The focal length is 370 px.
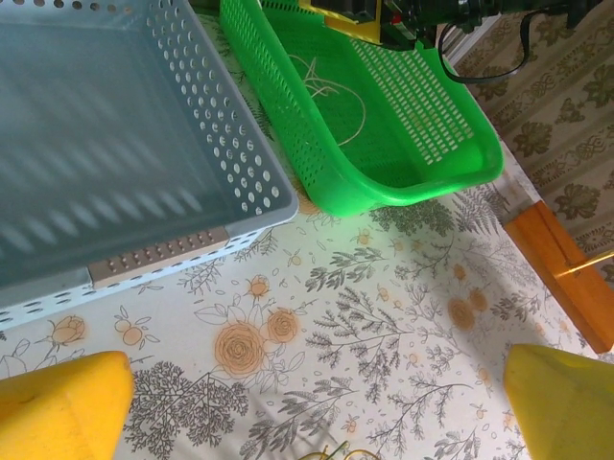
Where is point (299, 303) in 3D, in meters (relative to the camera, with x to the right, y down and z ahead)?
(-0.009, 0.065, 0.332)

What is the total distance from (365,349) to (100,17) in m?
0.405

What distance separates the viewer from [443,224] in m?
0.483

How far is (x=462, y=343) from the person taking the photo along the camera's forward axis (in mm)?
401

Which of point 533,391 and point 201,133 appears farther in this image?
point 201,133

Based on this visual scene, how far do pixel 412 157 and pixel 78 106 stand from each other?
1.264 feet

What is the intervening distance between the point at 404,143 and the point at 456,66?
414 mm

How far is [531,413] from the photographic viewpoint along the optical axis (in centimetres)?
8.4

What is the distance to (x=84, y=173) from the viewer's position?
293 millimetres

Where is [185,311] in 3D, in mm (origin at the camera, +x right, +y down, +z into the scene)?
(-95, 62, 283)

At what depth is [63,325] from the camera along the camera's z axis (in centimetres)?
24.3

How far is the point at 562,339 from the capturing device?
48.6 cm

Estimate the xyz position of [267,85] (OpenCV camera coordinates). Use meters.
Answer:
(-0.044, -0.149, 0.383)

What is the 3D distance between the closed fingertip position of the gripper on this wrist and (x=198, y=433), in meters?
0.202

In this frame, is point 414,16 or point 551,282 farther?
point 551,282

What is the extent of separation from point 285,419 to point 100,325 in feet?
0.490

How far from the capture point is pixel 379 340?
1.156ft

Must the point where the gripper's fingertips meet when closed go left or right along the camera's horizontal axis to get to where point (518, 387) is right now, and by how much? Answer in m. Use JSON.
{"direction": "right", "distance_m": 0.048}

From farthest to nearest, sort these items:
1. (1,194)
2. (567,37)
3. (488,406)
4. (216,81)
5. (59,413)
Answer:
1. (567,37)
2. (488,406)
3. (216,81)
4. (1,194)
5. (59,413)

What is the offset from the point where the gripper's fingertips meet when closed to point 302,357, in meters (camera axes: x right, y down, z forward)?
(-0.008, 0.071, 0.216)

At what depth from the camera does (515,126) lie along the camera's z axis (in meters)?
0.724

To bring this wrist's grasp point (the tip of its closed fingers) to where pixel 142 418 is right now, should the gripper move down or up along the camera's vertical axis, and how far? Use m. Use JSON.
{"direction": "down", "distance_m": 0.087}

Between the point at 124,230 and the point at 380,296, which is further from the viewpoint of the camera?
the point at 380,296

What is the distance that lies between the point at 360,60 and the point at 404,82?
0.269ft

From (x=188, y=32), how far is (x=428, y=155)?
324mm

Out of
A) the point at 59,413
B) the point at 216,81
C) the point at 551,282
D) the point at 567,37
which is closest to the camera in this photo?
the point at 59,413

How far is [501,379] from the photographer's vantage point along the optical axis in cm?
40.3
